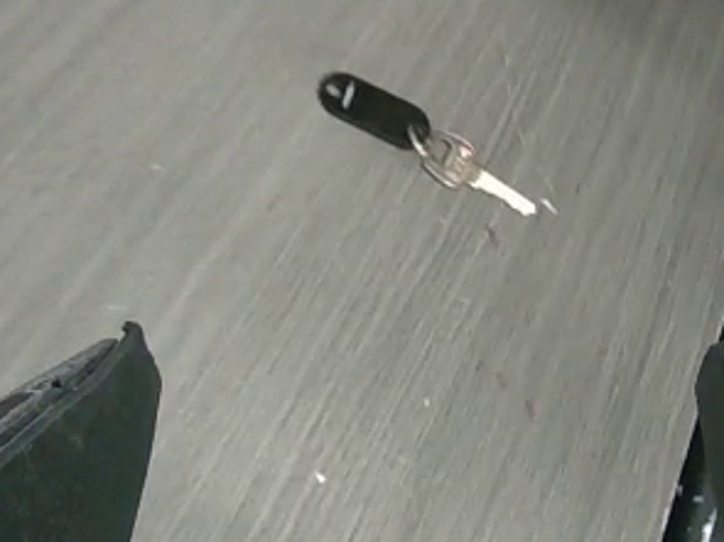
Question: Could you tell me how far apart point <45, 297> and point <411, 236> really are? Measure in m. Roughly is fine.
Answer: Somewhere around 0.14 m.

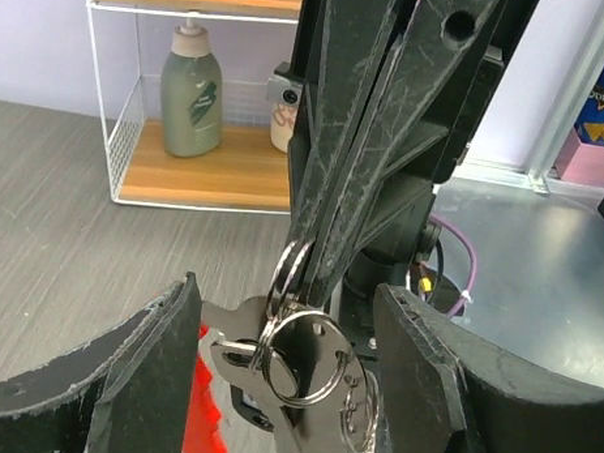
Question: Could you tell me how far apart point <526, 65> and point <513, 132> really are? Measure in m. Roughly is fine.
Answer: Somewhere around 0.10 m.

